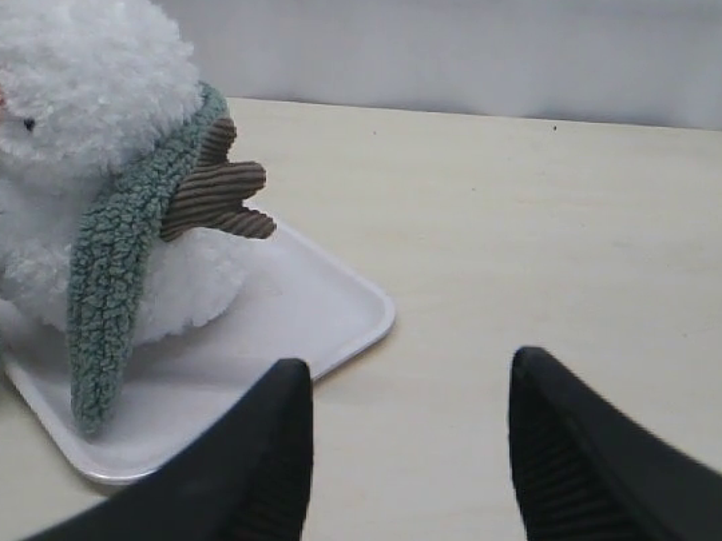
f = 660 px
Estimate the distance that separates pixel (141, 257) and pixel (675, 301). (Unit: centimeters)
About 34.4 cm apart.
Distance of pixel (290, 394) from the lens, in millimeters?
It's roughly 101 mm from the lens.
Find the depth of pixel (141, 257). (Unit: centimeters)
Estimated at 30.6 cm.
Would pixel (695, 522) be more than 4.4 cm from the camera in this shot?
Yep
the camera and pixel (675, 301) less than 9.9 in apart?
Nope
